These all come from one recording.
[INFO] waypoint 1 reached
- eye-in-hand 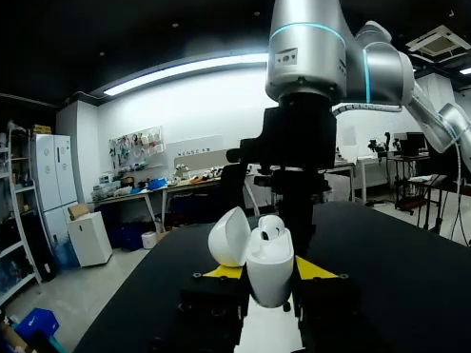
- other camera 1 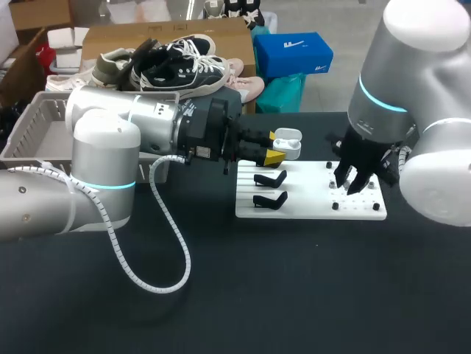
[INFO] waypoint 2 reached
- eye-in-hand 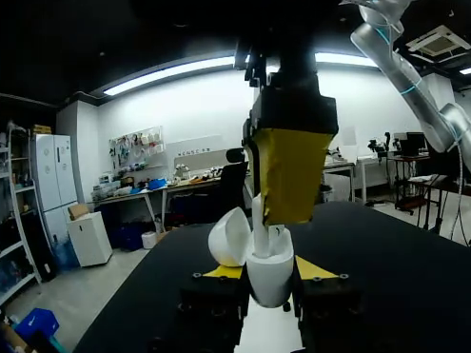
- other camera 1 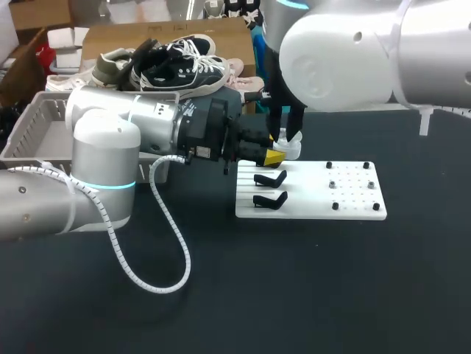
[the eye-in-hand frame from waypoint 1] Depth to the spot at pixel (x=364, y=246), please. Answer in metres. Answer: Roughly 0.34 meters
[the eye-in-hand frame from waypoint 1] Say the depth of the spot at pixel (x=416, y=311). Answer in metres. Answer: Roughly 0.13 meters
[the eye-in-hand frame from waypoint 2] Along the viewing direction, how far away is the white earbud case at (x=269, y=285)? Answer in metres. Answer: Roughly 0.09 meters
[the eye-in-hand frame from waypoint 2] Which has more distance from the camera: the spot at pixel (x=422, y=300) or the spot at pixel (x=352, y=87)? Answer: The spot at pixel (x=352, y=87)
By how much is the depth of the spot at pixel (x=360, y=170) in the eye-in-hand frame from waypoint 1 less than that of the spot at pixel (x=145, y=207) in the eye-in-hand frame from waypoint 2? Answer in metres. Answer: 0.54 meters
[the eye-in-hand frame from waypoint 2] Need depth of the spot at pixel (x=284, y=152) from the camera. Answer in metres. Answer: Roughly 0.06 meters
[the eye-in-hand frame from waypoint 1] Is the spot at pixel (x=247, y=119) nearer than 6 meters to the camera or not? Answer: Yes
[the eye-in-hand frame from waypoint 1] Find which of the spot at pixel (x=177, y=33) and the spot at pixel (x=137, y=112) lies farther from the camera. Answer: The spot at pixel (x=137, y=112)
